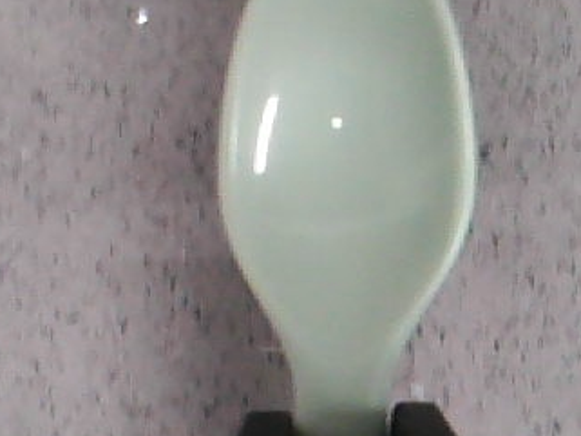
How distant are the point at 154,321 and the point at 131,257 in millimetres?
20

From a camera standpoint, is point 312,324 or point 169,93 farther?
point 169,93

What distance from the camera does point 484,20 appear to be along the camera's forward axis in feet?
0.88

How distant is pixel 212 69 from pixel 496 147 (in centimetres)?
8.7

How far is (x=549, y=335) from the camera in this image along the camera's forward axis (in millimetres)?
252

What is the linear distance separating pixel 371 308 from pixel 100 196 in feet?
0.52

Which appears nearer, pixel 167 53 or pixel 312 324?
pixel 312 324

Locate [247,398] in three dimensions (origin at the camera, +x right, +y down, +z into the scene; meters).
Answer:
(-0.012, 0.052, 0.254)

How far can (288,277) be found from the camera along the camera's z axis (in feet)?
0.41

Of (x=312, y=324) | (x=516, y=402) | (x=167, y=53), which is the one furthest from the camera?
(x=167, y=53)

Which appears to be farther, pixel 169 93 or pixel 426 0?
pixel 169 93

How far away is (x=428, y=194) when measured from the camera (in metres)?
0.13

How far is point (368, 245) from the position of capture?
5.02 inches

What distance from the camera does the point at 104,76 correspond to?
27.2 centimetres

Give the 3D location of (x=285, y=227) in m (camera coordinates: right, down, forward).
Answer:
(-0.001, 0.001, 0.130)

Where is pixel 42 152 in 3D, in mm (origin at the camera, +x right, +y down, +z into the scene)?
(-73, -19, 271)

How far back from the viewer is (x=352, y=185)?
13.2 cm

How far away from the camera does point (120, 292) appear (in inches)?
10.22

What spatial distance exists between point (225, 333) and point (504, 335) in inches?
3.14

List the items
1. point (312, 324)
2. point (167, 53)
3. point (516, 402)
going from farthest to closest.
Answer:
point (167, 53) > point (516, 402) > point (312, 324)

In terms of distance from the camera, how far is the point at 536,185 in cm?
26.0

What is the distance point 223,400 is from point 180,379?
1.4 centimetres
